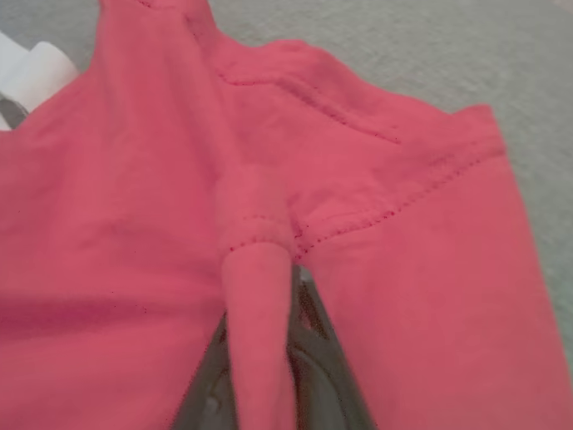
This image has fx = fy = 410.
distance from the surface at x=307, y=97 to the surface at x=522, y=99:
81 millimetres
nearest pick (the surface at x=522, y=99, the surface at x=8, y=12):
the surface at x=522, y=99
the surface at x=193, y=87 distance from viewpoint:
127 millimetres
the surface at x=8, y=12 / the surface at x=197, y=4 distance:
102 millimetres
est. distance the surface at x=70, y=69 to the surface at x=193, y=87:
56 millimetres
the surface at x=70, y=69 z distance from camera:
149 millimetres
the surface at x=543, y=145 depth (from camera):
139 millimetres
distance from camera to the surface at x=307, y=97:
133 millimetres
